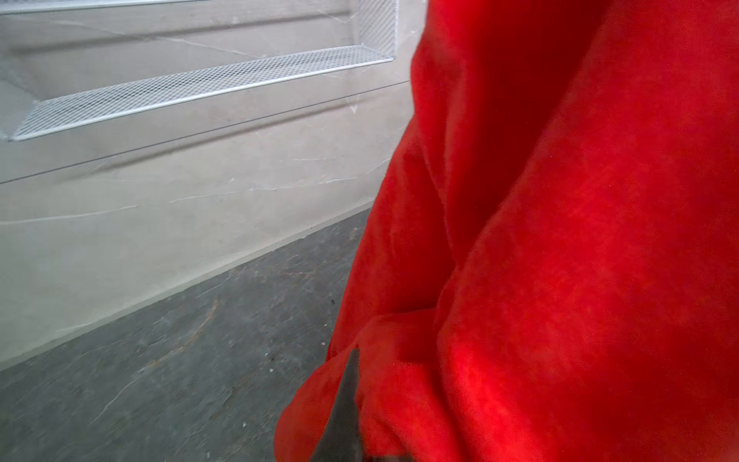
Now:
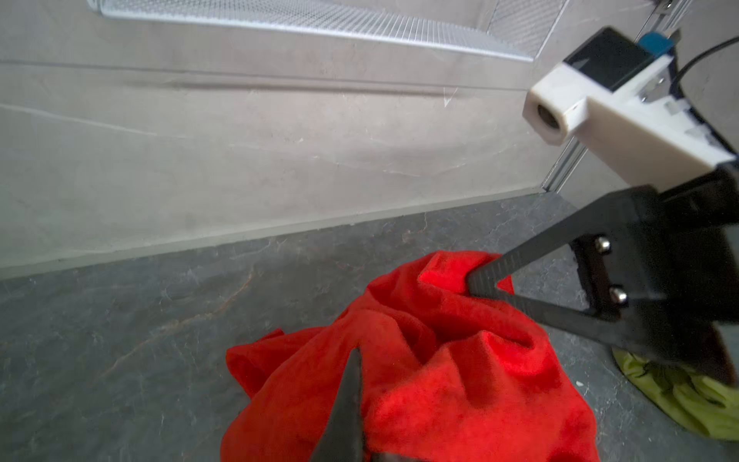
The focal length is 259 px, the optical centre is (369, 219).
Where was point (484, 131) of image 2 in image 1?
[401, 122]
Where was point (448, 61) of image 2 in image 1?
[340, 76]
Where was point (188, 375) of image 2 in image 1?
[166, 400]
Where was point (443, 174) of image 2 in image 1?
[378, 169]
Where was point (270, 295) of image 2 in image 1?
[233, 318]
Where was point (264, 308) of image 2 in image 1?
[228, 330]
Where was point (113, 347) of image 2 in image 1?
[102, 396]
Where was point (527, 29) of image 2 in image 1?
[382, 34]
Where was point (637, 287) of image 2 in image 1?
moved
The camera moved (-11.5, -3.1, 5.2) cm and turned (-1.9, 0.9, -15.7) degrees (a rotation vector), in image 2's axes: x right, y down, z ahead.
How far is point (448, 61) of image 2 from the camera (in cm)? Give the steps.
Same point in image 1: (340, 76)
Lens distortion: small, but non-square pixels can throw off triangulation
Depth by eye: about 41.1 cm
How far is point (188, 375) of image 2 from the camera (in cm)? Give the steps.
Same point in image 1: (166, 400)
Lens distortion: small, but non-square pixels can throw off triangulation
Depth by eye: about 27.7 cm
